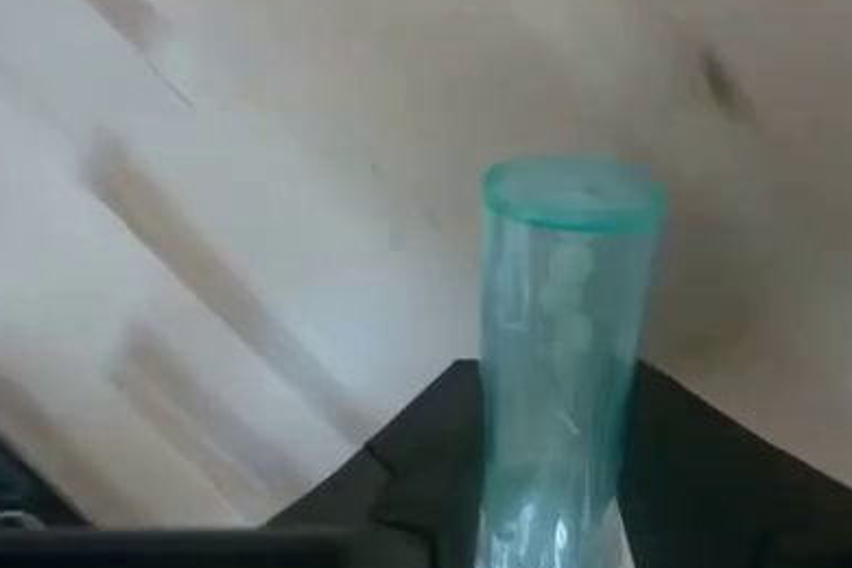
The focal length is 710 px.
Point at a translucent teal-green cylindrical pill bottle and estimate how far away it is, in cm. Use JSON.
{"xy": [560, 389], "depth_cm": 9.3}
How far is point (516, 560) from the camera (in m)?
0.102
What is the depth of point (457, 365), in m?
0.102
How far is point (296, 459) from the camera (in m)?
0.153
